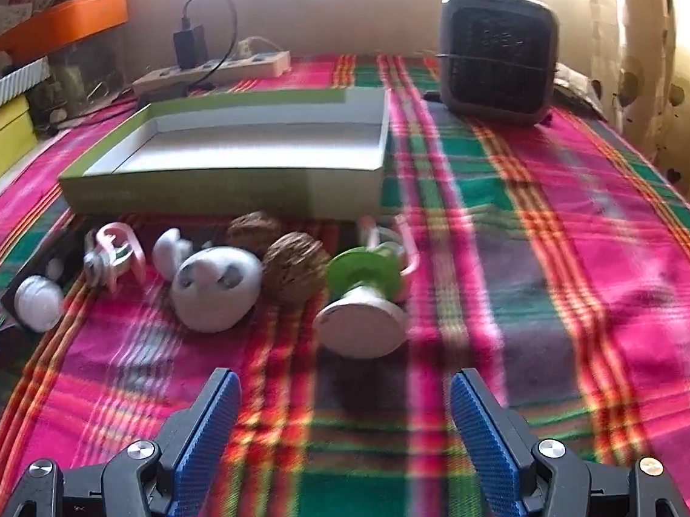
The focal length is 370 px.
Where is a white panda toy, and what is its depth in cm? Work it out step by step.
Location: (218, 288)
Endpoints: (193, 331), (235, 247)
Apparent span = √((235 − 193)² + (331 − 247)²) = 94 px
Real span ≈ 4.3 cm
Depth = focal length × real span ÷ apparent span = 370 × 4.3 ÷ 94 = 16.9 cm
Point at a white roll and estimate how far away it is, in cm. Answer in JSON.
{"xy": [37, 301], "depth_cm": 15.0}
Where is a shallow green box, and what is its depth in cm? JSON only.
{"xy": [236, 188], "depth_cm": 20.6}
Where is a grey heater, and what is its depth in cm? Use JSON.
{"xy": [497, 55], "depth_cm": 27.9}
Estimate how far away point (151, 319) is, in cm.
16.6
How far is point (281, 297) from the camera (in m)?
0.164
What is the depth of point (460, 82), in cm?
30.9
